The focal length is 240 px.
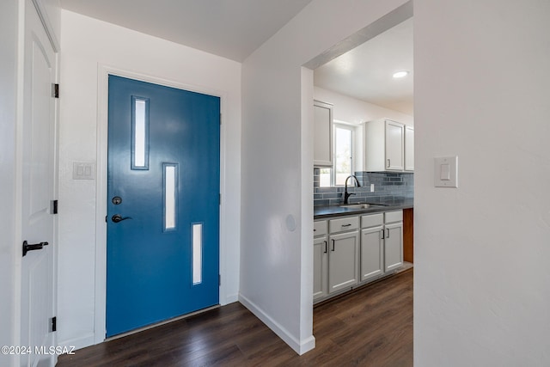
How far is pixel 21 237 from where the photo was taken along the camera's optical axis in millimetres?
1025

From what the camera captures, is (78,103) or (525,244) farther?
(78,103)

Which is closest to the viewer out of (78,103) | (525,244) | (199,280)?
(525,244)

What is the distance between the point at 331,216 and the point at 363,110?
2177mm

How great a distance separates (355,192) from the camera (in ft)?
11.8

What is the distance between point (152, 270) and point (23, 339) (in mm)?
994

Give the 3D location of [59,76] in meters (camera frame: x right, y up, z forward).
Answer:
(-1.54, 0.77, 1.71)

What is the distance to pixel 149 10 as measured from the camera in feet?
5.79

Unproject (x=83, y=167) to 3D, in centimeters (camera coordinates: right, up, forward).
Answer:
(-144, 12, 181)

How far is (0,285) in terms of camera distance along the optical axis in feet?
2.86

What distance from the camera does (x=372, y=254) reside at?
282cm

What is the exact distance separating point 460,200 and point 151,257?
2.19m

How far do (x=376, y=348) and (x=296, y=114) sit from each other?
6.08ft

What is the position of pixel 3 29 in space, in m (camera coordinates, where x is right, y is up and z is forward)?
(-1.02, 0.58, 0.90)

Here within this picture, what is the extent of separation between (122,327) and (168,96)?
1970 millimetres

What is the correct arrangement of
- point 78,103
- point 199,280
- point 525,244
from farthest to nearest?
point 199,280 → point 78,103 → point 525,244

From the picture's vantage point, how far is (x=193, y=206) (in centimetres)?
227

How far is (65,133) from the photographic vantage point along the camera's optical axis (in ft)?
5.75

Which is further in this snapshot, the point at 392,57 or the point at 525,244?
the point at 392,57

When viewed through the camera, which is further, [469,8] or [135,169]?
[135,169]

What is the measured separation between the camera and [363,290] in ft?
9.11

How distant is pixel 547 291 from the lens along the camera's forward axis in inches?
30.0

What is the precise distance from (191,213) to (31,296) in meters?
1.18
